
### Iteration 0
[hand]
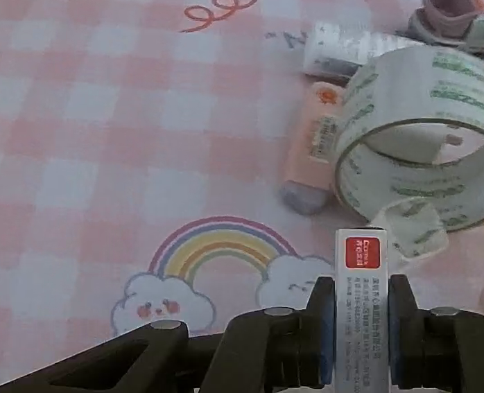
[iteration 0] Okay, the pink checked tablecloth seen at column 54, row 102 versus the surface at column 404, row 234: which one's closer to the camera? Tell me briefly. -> Going with the surface at column 404, row 234.

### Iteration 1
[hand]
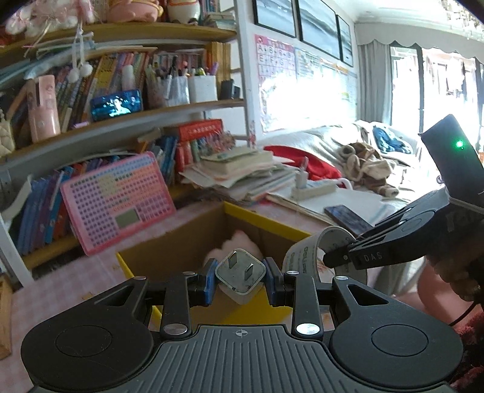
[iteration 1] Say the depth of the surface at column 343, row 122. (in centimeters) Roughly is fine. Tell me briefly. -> About 246cm.
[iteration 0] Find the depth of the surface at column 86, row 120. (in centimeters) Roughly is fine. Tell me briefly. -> Depth: 27cm.
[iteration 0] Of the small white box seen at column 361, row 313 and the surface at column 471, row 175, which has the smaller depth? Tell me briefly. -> The small white box seen at column 361, row 313.
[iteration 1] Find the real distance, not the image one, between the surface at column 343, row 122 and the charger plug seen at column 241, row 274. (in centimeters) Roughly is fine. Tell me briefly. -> Best guess: 287cm.
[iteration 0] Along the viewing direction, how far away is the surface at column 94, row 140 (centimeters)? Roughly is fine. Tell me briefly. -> The surface at column 94, row 140 sits about 26cm away.
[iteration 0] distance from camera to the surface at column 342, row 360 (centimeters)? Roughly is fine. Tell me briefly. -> Its depth is about 12cm.
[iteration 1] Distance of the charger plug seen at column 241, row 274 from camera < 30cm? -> Yes
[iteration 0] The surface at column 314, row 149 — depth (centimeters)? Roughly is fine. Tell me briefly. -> The surface at column 314, row 149 sits about 25cm away.
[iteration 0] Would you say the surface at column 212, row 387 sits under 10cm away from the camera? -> Yes
